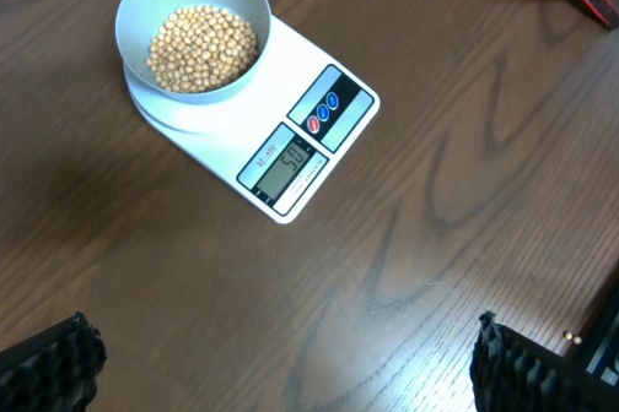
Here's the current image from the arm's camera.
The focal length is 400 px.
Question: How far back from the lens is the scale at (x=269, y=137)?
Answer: 0.356 metres, roughly.

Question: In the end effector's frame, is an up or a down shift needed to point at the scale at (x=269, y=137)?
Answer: To aim directly at the scale at (x=269, y=137), the end effector must shift, in its own frame, down.

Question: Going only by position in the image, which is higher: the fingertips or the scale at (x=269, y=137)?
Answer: The scale at (x=269, y=137) is higher in the image.

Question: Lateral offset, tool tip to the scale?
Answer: Just about 0.019 metres left.

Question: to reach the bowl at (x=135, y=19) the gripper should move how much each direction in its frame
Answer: 0.124 metres left, 0.066 metres up and 0.281 metres forward to reach the bowl.

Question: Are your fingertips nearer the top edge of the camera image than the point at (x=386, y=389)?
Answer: Yes.

